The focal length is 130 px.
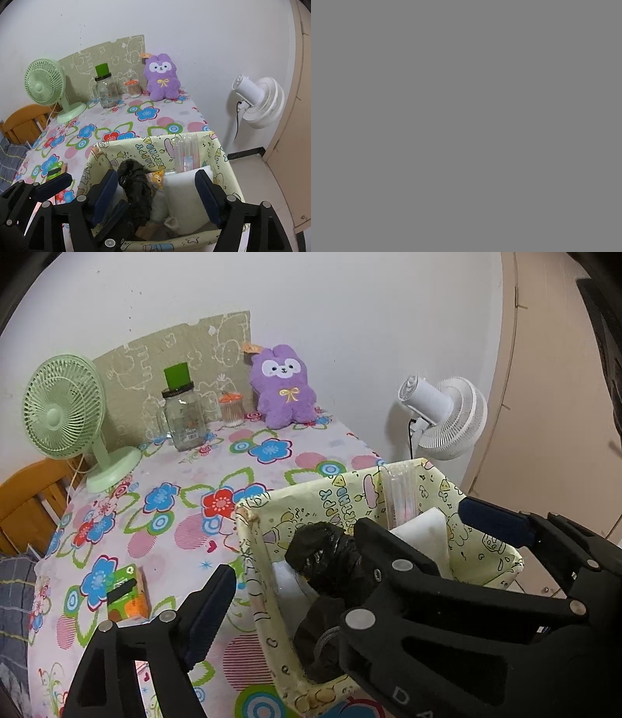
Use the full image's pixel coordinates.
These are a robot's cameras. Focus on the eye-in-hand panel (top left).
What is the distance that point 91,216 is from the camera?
58 millimetres

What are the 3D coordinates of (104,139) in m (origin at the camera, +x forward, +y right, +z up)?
(0.369, -0.150, -0.036)

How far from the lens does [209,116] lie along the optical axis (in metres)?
0.761

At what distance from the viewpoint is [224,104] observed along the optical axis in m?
0.716

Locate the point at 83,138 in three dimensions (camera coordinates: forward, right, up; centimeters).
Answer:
(38.8, -23.4, -3.5)

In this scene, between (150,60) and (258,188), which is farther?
(258,188)

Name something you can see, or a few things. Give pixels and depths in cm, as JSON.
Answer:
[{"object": "yellow fabric basket", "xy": [221, 160], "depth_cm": 15.3}]

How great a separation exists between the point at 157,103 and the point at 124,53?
0.296 m

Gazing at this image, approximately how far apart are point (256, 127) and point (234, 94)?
0.835ft

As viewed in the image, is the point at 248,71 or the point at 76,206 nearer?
the point at 76,206

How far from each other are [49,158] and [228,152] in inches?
45.90

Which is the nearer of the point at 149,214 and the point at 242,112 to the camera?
the point at 149,214

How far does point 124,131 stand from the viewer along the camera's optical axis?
38.5 cm

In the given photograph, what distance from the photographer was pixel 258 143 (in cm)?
96.8

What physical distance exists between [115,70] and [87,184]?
564 mm

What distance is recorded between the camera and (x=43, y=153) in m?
0.347

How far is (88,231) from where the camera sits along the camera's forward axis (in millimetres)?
45

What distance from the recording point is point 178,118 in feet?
1.333
